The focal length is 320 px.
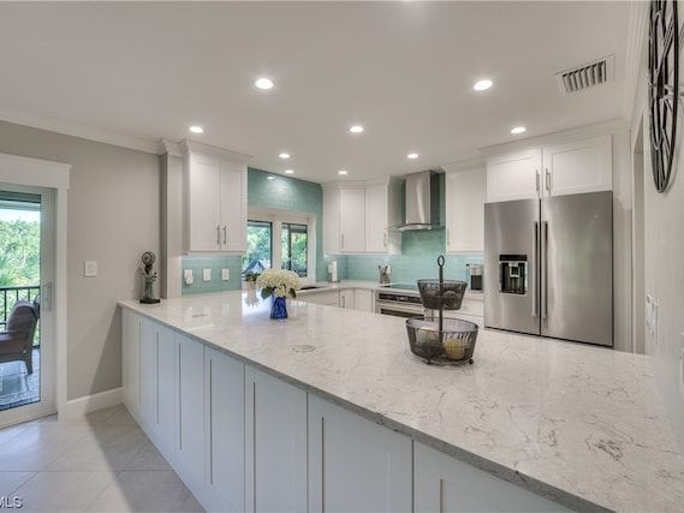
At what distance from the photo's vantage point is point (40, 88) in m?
1.96

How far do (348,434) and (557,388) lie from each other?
0.68 m

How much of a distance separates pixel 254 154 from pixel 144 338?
2079mm

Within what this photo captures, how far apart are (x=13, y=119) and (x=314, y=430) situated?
3.11 meters

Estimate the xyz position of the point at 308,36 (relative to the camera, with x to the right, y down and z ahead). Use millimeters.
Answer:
(-170, -1082, 1574)

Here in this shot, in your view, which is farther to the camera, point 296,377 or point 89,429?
point 89,429

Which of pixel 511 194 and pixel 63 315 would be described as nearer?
pixel 63 315

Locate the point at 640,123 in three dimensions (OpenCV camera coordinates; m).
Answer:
(1.74, -0.78, 1.97)

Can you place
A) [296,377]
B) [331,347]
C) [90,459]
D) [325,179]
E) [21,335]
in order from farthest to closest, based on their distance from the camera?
[325,179], [21,335], [90,459], [331,347], [296,377]

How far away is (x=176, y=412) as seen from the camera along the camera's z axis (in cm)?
189

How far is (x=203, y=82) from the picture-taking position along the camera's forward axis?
6.39ft

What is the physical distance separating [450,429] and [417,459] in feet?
0.40

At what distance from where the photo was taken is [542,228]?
9.32ft

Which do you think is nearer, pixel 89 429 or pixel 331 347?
pixel 331 347

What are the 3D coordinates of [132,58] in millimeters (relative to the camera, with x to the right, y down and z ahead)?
(-1138, -1075, 1688)

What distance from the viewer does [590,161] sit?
279 centimetres

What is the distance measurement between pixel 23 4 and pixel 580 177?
3.74m

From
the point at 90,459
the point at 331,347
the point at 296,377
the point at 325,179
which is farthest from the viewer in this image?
the point at 325,179

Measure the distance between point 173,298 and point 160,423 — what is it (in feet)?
4.16

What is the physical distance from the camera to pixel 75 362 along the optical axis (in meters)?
2.61

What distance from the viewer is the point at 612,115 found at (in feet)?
8.39

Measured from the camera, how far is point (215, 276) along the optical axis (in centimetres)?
355

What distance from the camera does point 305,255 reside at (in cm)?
483
